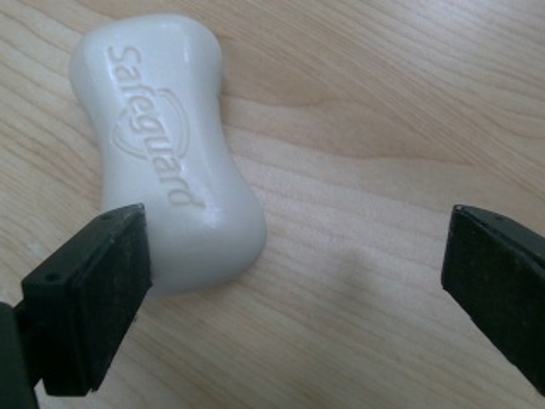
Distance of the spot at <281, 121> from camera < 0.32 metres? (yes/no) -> Yes.
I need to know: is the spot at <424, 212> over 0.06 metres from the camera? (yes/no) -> Yes.
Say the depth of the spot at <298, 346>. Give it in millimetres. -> Around 125 millimetres.
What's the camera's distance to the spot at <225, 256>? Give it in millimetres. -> Around 106 millimetres.
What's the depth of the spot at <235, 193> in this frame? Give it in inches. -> Around 4.3 inches.
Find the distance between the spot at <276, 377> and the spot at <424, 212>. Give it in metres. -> Around 0.080 metres.
